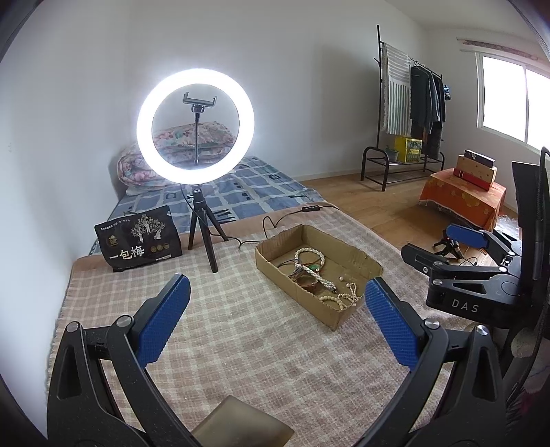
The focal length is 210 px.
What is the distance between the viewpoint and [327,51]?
1.525 metres

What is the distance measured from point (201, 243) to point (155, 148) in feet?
1.039

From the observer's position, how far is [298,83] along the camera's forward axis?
1.603 m

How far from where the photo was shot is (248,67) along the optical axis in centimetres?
138.5

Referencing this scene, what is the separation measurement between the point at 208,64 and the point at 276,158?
1022mm

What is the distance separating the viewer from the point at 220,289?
0.445 m

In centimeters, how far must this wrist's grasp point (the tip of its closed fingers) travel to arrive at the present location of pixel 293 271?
37.2

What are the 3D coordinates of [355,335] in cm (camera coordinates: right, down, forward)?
(14.8, 21.9, 32.8)

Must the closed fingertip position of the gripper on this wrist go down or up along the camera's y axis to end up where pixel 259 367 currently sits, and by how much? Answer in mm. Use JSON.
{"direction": "down", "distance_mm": 212}

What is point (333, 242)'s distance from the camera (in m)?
0.509

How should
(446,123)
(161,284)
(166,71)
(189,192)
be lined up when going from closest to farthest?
(161,284) < (189,192) < (166,71) < (446,123)

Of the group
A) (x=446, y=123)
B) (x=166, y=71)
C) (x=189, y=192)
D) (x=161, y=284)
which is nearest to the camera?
(x=161, y=284)

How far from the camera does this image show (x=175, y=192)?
1.039 metres

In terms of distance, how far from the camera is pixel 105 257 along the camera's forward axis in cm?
43.6

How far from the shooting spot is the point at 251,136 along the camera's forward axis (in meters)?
0.449

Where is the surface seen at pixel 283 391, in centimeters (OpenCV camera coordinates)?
(1.2, 26.8, 24.5)

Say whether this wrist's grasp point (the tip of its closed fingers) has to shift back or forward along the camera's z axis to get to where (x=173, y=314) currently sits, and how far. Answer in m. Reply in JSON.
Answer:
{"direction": "back", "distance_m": 0.041}

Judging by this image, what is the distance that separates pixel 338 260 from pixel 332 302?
0.443 ft

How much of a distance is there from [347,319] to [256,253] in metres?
0.245

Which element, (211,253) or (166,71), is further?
(166,71)

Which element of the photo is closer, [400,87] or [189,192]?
[189,192]

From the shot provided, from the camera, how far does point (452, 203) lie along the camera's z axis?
4.028 ft

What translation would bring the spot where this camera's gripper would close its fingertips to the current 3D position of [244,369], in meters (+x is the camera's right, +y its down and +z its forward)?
(-0.051, 0.215, 0.150)

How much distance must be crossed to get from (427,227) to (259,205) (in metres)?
1.227

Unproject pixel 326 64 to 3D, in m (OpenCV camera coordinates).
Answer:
(0.482, -1.452, 1.592)

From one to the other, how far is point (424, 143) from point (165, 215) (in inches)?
104.92

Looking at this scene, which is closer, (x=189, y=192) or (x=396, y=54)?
(x=189, y=192)
